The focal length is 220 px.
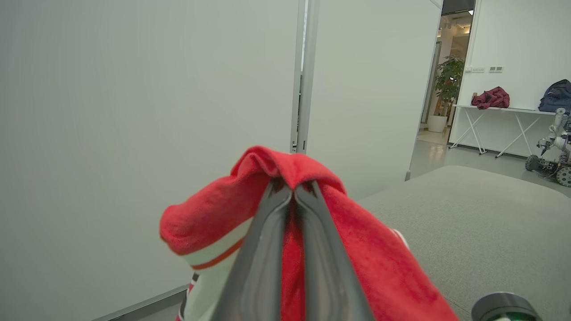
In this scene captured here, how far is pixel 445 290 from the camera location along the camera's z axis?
1.267ft

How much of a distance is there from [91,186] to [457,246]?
827mm

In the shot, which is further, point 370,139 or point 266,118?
point 370,139

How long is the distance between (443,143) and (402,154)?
10.661 ft

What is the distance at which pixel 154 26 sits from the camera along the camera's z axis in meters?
0.460

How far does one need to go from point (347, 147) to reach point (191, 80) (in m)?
0.714

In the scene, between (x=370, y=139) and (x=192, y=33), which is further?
(x=370, y=139)

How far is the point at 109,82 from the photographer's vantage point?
1.438ft

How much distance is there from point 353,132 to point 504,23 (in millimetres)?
3707

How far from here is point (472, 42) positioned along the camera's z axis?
3162mm

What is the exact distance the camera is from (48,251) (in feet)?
1.432

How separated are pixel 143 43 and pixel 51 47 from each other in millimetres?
159

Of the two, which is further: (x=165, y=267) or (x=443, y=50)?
(x=443, y=50)

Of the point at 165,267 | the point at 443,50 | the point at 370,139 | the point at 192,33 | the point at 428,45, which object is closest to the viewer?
the point at 192,33

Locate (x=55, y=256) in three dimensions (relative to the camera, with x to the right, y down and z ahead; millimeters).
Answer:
(-509, 230, 446)

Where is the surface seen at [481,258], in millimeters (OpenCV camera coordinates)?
(413, 225, 440)

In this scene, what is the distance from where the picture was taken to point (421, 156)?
9.951 ft

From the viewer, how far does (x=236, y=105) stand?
24.75 inches

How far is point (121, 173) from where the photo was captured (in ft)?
1.613

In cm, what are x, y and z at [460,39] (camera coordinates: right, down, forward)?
(319.8, -208.9, 385.2)

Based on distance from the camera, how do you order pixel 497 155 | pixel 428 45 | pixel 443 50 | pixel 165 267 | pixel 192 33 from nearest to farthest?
1. pixel 192 33
2. pixel 165 267
3. pixel 428 45
4. pixel 497 155
5. pixel 443 50

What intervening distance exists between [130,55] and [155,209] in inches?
14.60

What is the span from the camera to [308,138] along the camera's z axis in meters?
0.841
